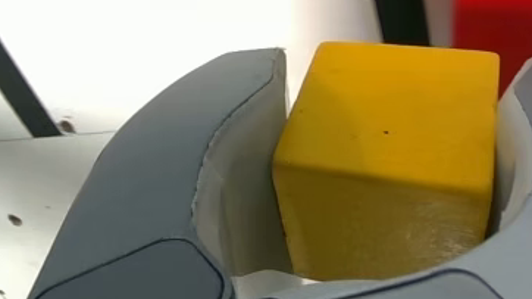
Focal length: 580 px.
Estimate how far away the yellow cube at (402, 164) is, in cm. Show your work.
True span ≈ 3.9 cm
Opposite edges: (274, 157), (492, 169)
Span in pixels = √((492 - 274)² + (169 - 157)²) = 218 px
Distance from the camera = focal length × true span / span in pixels = 580 × 3.9 / 218 = 10.4 cm
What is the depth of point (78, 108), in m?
0.276
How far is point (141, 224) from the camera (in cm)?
7.8
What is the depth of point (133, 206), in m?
0.081
